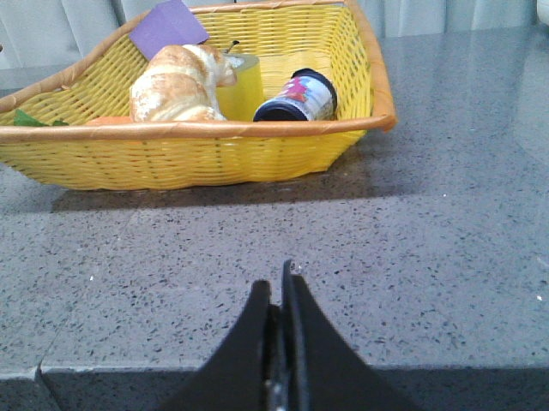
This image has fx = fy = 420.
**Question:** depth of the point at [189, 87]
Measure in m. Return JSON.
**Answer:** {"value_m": 0.283}

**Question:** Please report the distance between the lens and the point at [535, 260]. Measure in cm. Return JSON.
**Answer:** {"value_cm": 21.9}

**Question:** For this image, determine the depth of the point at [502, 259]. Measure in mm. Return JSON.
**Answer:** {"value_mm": 222}

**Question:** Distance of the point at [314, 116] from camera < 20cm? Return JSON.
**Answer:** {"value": false}

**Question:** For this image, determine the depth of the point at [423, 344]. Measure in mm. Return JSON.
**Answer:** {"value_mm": 182}

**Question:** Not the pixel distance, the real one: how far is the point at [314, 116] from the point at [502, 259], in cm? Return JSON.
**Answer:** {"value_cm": 15.4}

